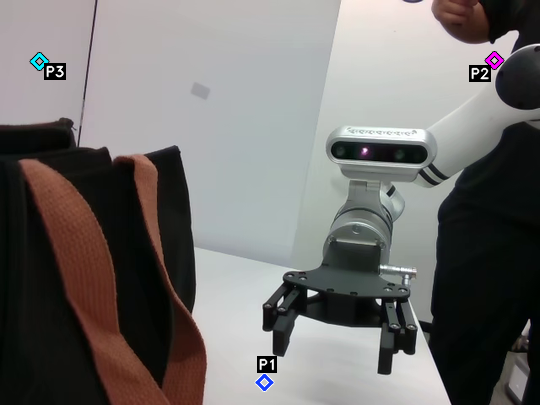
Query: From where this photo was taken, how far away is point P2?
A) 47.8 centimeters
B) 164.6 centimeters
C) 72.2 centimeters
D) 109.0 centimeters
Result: B) 164.6 centimeters
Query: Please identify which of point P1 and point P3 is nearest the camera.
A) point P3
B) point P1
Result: B) point P1
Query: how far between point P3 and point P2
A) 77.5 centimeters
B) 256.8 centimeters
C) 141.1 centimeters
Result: C) 141.1 centimeters
